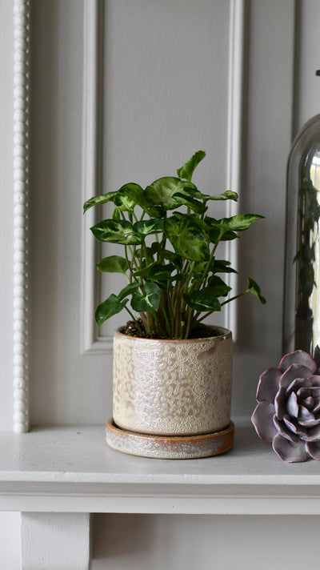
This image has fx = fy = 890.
In this image, the depth of the ivory ceramic pot is roughly 36.6in.
The segment joining the ivory ceramic pot @ <173, 384> and the arrowhead plant @ <168, 253> has a length of 5.6in.
Along the camera's viewing axis, the arrowhead plant @ <168, 253> is 37.7in out.
Ranking the green leaf @ <169, 191> and the surface at <246, 364> by depth, the farther comes out as the surface at <246, 364>.
The potted plant @ <170, 316> and the green leaf @ <169, 191> are 5.4in apart.
The z-distance from the camera to the potted plant @ <170, 316> is 38.1in.
The depth of the surface at <118, 73> is 41.2in.
The surface at <58, 193> lies at roughly 41.3in from the camera.
